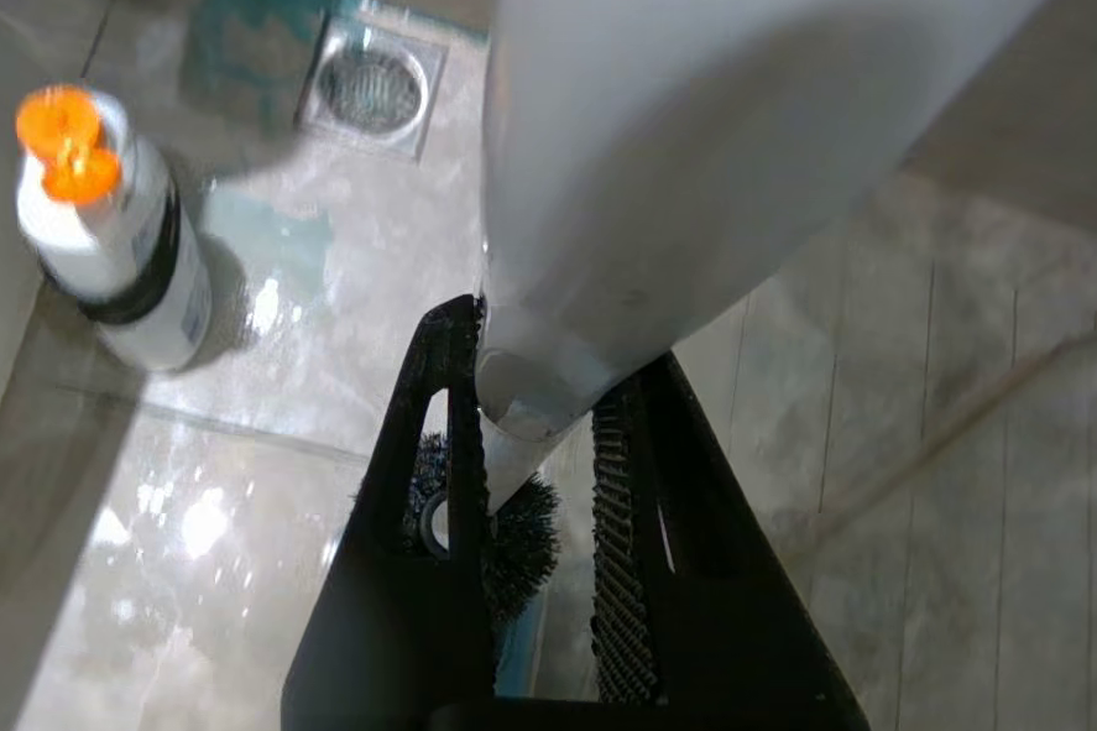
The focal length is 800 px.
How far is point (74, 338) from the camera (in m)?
0.56
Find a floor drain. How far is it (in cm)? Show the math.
Pixel: (367, 82)
Edge pixels: (320, 72), (418, 108)
Span in pixels = √((418 − 320)² + (108 − 72)²) = 104 px
Real span ≈ 8.3 cm
Distance from the camera = focal length × real span / span in pixels = 800 × 8.3 / 104 = 63.8 cm
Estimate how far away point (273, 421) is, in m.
0.56
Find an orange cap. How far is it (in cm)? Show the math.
Pixel: (59, 119)
Edge pixels: (39, 159), (101, 128)
Span in pixels = √((101 − 39)² + (159 − 128)²) = 69 px
Real span ≈ 2.7 cm
Distance from the camera = focal length × real span / span in pixels = 800 × 2.7 / 69 = 31.3 cm
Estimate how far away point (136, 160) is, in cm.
34.9
